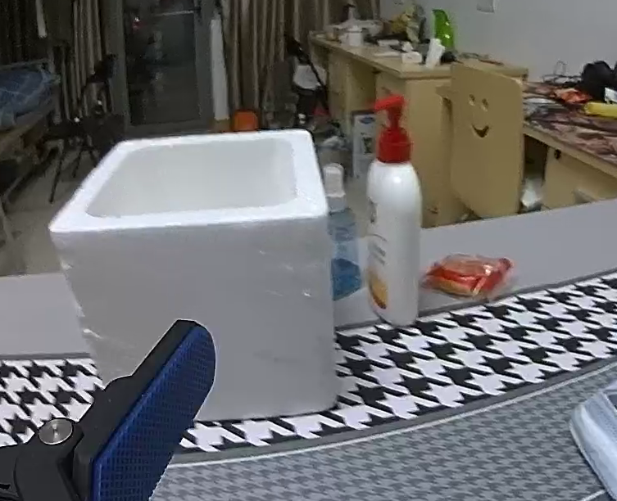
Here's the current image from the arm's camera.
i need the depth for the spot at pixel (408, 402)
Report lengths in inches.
~14.2 inches
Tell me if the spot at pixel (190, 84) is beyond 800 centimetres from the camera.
no
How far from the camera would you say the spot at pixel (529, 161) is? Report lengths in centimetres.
~116.4 centimetres
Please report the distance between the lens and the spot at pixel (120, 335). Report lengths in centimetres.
~31.2 centimetres
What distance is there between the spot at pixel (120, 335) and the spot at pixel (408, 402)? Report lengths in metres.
~0.208 metres
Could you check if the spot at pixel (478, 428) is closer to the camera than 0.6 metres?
yes
